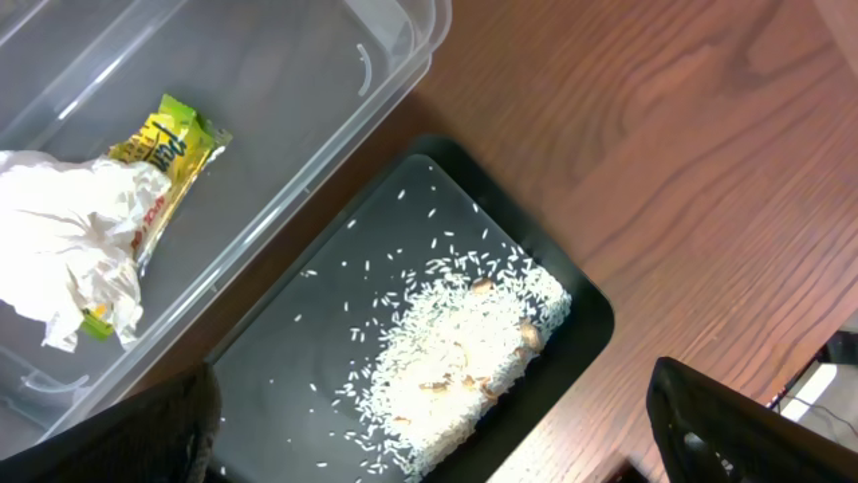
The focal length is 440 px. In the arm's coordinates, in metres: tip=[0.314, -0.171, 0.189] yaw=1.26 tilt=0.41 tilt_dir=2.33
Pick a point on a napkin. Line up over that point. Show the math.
Napkin: at (67, 248)
Spot straight below the gripper: (366, 271)
Error right in the picture ≈ -0.151 m
Error up in the picture ≈ 0.022 m
Picture right, in the arm's axes = (cos(yaw), sin(yaw)) = (cos(1.26), sin(1.26)) = (0.306, 0.952)
Picture up, in the arm's axes = (-sin(yaw), cos(yaw)) = (-0.952, 0.306)
Move = error right · picture right + error up · picture up = -0.151 · (0.306, 0.952) + 0.022 · (-0.952, 0.306) = (-0.067, -0.137) m
Target = tip + move = (0.314, -0.171) + (-0.067, -0.137) = (0.247, -0.308) m
Length of the move = √((-0.067)² + (-0.137)²) = 0.153 m
Lined up to begin with (within 0.02 m)? 0.153 ≥ 0.02, so no
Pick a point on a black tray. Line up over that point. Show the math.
Black tray: at (309, 337)
Spot straight below the gripper: (366, 271)
Error right in the picture ≈ -0.038 m
Error up in the picture ≈ -0.043 m
Picture right, in the arm's axes = (cos(yaw), sin(yaw)) = (cos(1.26), sin(1.26)) = (0.306, 0.952)
Picture up, in the arm's axes = (-sin(yaw), cos(yaw)) = (-0.952, 0.306)
Move = error right · picture right + error up · picture up = -0.038 · (0.306, 0.952) + (-0.043) · (-0.952, 0.306) = (0.029, -0.049) m
Target = tip + move = (0.314, -0.171) + (0.029, -0.049) = (0.343, -0.220) m
Length of the move = √(0.029² + (-0.049)²) = 0.057 m
Lined up to begin with (within 0.02 m)? 0.057 ≥ 0.02, so no
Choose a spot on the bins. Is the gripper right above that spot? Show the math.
Bins: at (429, 463)
Spot straight below the gripper: (366, 271)
Error right in the picture ≈ 0.045 m
Error up in the picture ≈ -0.143 m
Picture right, in the arm's axes = (cos(yaw), sin(yaw)) = (cos(1.26), sin(1.26)) = (0.306, 0.952)
Picture up, in the arm's axes = (-sin(yaw), cos(yaw)) = (-0.952, 0.306)
Move = error right · picture right + error up · picture up = 0.045 · (0.306, 0.952) + (-0.143) · (-0.952, 0.306) = (0.150, -0.001) m
Target = tip + move = (0.314, -0.171) + (0.150, -0.001) = (0.464, -0.172) m
Length of the move = √(0.150² + (-0.001)²) = 0.150 m
Lined up (within 0.02 m)? 0.150 ≥ 0.02, so no
